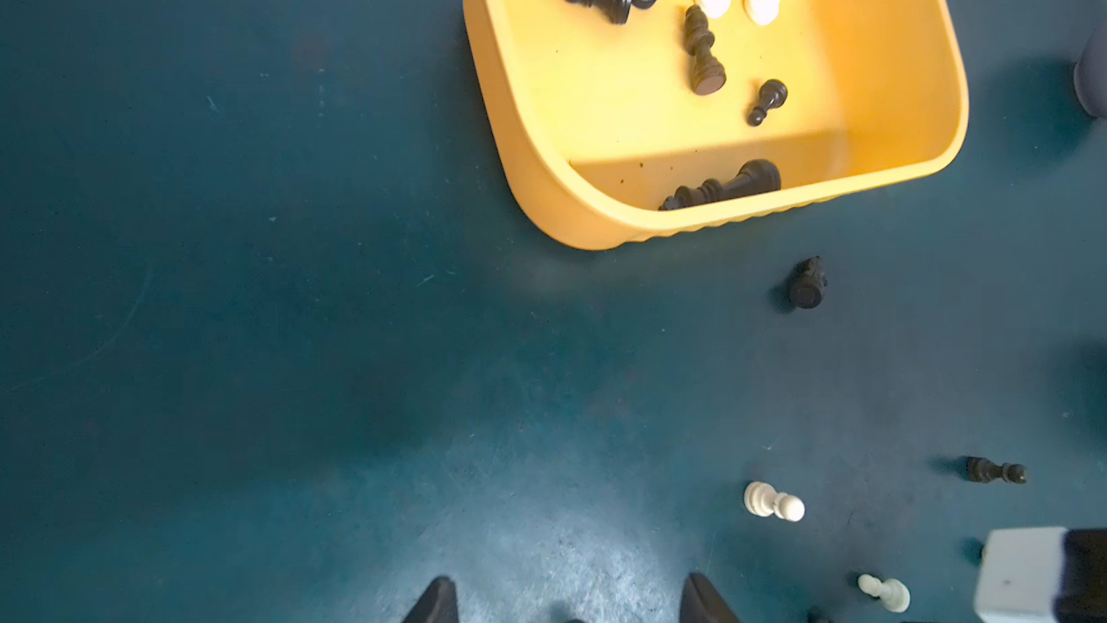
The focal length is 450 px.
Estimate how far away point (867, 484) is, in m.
0.263
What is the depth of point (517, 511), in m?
0.193
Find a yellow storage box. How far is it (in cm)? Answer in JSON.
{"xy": [605, 131], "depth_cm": 22.4}
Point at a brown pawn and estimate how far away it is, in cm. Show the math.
Location: (709, 71)
Endpoints: (690, 8), (711, 93)
Apparent size = sqrt((711 - 690)**2 + (93 - 8)**2) = 88 px
True size ~ 4.4 cm
Distance from the camera = focal length * true size / apparent size = 450 * 4.4 / 88 = 22.5 cm
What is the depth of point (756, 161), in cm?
23.1
